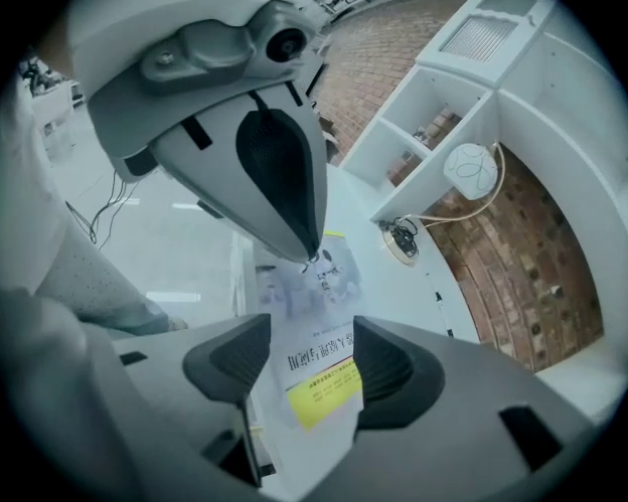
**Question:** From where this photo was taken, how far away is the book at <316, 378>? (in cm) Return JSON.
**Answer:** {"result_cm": 15}

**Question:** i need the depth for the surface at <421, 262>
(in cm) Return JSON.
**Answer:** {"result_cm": 50}

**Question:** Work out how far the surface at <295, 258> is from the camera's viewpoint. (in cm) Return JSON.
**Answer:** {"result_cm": 11}

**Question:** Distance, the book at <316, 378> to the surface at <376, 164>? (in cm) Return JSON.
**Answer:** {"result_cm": 72}

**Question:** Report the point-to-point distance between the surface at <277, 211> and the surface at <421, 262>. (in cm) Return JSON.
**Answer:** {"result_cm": 59}

